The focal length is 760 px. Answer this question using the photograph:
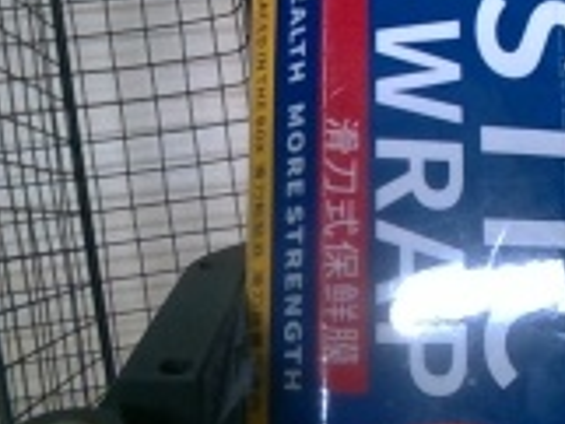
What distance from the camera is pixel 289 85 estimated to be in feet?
0.28

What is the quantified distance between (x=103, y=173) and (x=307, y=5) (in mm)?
249

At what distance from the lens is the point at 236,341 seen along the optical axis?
8.5 cm

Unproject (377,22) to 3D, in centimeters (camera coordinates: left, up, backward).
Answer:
(-1.1, 2.1, -8.6)

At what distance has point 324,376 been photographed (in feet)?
0.25

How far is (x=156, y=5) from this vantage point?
1.070ft

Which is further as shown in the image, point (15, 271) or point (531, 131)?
point (15, 271)

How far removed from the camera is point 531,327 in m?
0.08

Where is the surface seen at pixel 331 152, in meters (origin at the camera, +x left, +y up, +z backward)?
(-0.005, 0.006, -0.082)

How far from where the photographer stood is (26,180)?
32.4 centimetres

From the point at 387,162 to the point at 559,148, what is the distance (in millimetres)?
21

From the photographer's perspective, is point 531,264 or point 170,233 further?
point 170,233

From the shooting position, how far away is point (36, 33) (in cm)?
32.4

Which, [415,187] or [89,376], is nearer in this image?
[415,187]

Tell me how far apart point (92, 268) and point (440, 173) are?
261 mm

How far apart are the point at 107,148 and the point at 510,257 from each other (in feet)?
0.86

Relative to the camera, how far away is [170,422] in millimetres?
73

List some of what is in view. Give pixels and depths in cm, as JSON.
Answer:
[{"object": "box", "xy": [464, 268], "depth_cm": 8.1}]
